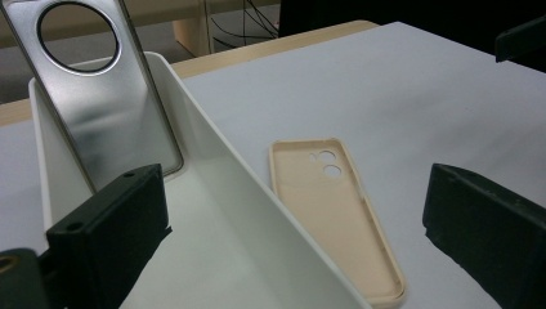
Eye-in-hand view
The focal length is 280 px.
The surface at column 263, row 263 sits 19.0 cm from the camera.
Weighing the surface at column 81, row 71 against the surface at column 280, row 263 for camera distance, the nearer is the surface at column 280, row 263.
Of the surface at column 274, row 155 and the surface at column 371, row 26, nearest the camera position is the surface at column 274, row 155.
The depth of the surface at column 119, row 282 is 6.7 cm.
